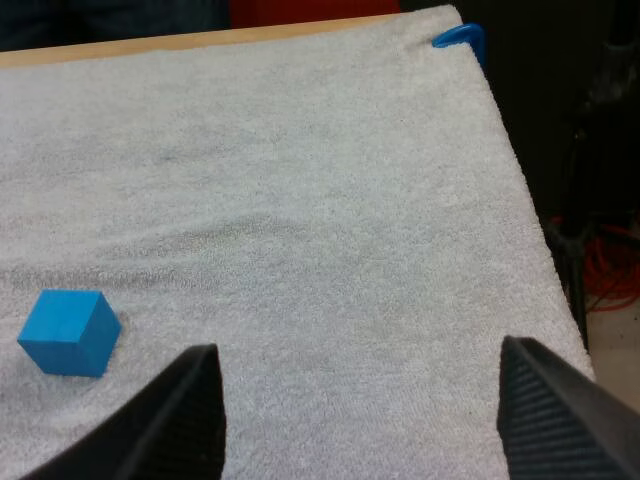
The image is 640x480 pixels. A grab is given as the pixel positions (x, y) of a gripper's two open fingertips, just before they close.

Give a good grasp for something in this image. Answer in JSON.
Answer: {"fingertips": [[21, 352], [132, 334]]}

